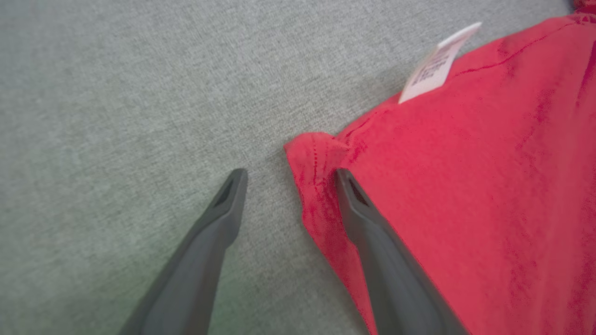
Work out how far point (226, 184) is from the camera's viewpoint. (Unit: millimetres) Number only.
91
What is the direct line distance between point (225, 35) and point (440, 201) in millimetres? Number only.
127
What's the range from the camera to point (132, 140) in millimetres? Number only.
95
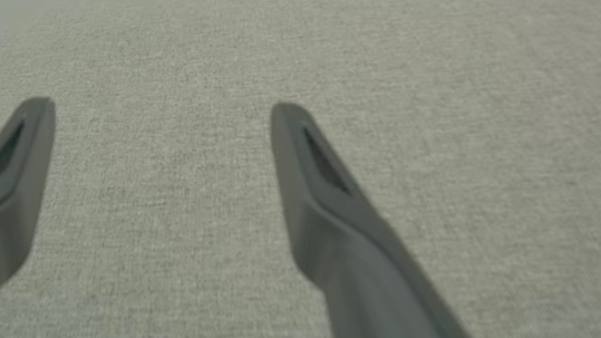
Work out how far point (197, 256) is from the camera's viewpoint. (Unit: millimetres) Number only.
204
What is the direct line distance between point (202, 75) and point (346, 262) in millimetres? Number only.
226
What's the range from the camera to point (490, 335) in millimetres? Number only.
185
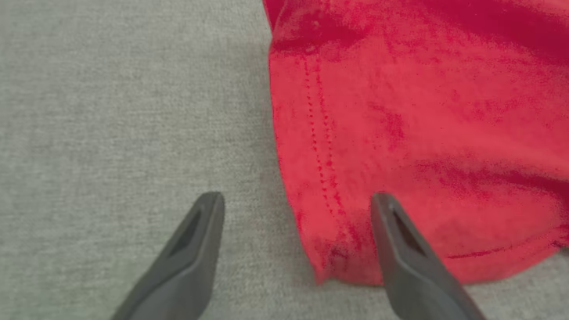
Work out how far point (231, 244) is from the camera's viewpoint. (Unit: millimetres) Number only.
118
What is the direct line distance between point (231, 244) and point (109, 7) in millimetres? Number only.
149
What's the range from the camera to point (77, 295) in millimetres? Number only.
107
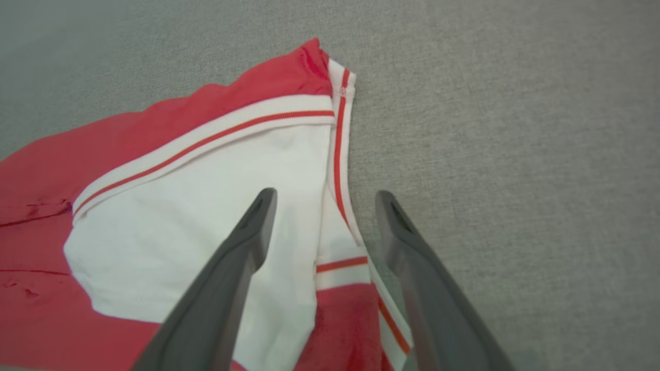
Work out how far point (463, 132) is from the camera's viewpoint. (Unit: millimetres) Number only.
135
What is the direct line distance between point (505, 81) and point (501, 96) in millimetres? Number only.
10
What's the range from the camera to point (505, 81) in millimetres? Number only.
139
